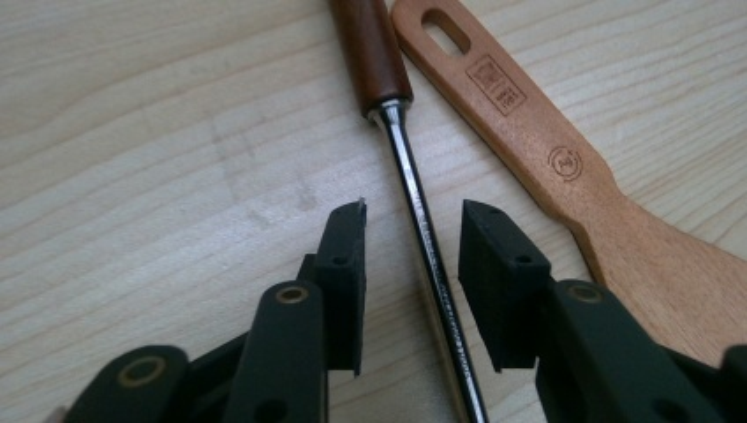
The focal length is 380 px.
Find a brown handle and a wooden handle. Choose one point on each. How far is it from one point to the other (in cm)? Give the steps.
Brown handle: at (367, 37), depth ≈ 11.6 cm
Wooden handle: at (677, 281), depth ≈ 12.3 cm
Gap across the image ≈ 12.5 cm
Depth gap = 12.3 - 11.6 = 0.7 cm
Total distance = √(gap across the image² + depth gap²) = √(12.5² + 0.7²) = 12.5 cm
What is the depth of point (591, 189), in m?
0.12
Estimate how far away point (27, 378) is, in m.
0.11
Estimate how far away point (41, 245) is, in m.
0.12
